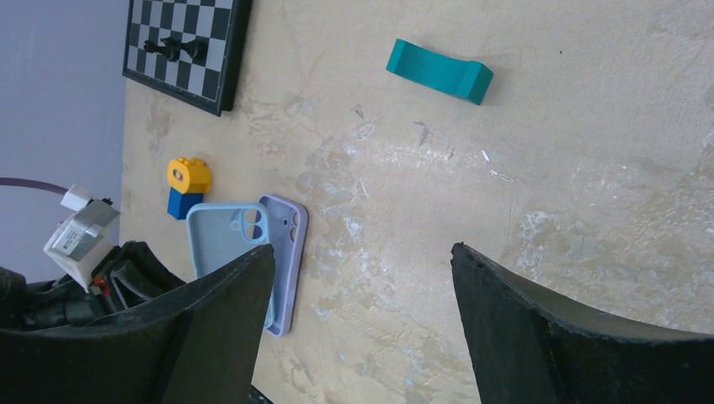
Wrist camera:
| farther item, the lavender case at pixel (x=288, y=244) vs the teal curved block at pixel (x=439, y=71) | lavender case |
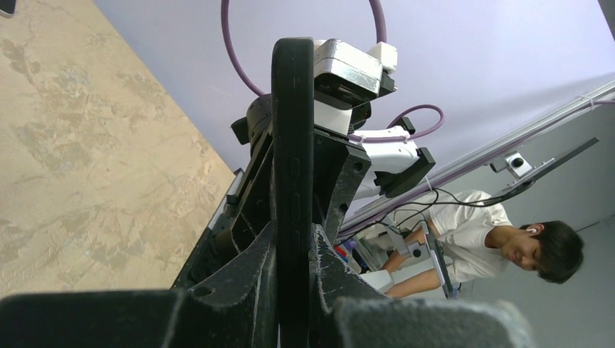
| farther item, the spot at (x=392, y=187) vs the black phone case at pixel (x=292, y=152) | spot at (x=392, y=187) |
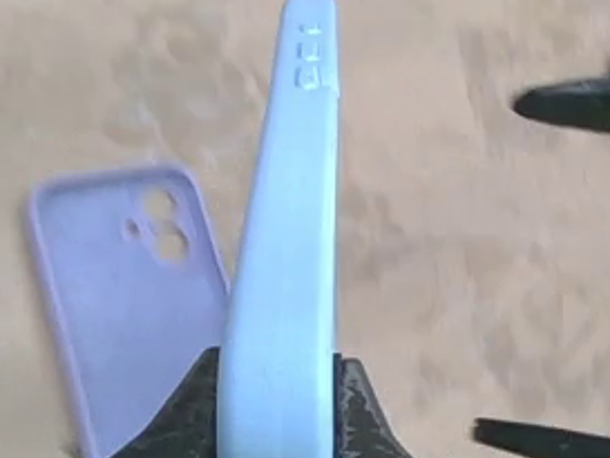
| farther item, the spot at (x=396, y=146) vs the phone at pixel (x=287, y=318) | spot at (x=396, y=146) |
